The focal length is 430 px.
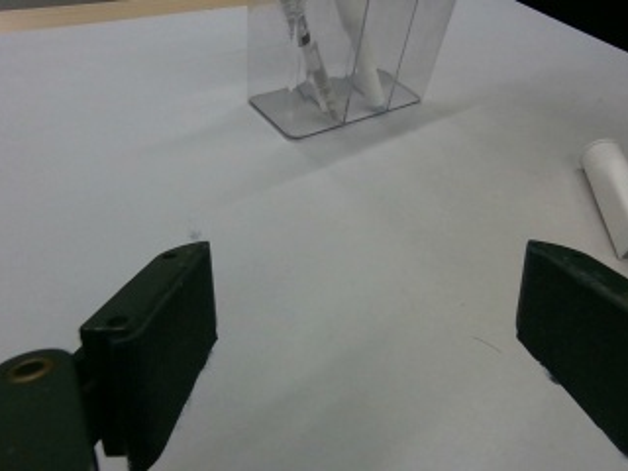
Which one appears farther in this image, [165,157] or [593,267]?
[165,157]

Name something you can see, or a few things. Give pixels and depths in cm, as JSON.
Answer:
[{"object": "tube", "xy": [625, 201], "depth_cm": 23.8}, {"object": "holder", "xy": [340, 59], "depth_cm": 24.9}]

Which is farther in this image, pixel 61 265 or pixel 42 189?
pixel 42 189

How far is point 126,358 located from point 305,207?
0.176 metres

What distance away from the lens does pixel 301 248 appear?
0.214m

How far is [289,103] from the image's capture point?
25.8cm

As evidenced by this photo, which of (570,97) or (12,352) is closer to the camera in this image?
(12,352)

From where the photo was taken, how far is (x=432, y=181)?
0.264m

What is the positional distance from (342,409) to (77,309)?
114 millimetres

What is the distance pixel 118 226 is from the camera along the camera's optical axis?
0.211m

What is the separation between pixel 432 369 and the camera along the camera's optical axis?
17.6 cm

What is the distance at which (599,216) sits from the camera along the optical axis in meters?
0.259

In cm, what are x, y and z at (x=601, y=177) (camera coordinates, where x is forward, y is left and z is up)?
(26.1, -18.3, 3.7)

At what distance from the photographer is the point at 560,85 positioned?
1.268 feet

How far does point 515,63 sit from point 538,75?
0.027 meters

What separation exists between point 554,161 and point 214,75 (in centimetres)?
25.6

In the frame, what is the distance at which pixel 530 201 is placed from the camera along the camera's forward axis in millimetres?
262

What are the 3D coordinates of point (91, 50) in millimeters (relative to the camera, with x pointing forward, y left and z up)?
(326, 167, 139)
